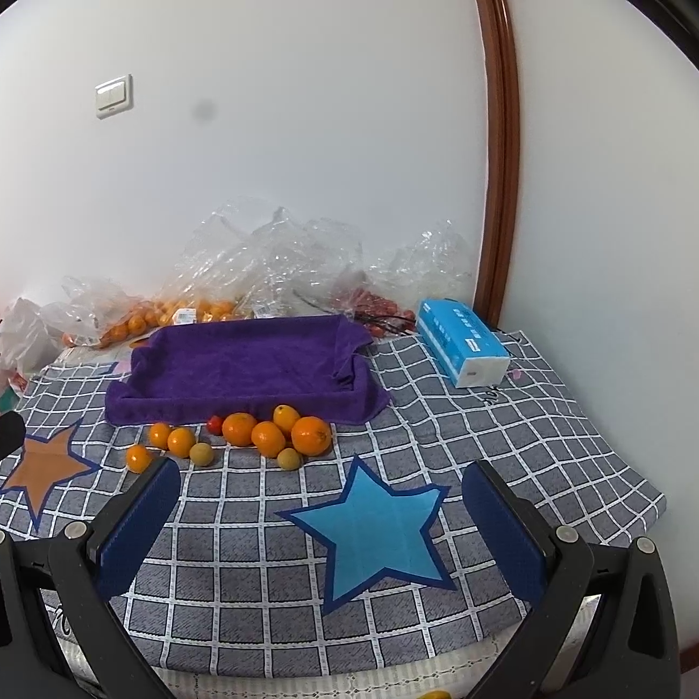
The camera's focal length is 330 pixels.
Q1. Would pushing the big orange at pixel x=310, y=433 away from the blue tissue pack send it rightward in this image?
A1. no

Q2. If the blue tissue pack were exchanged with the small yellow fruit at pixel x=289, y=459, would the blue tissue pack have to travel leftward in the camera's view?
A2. yes

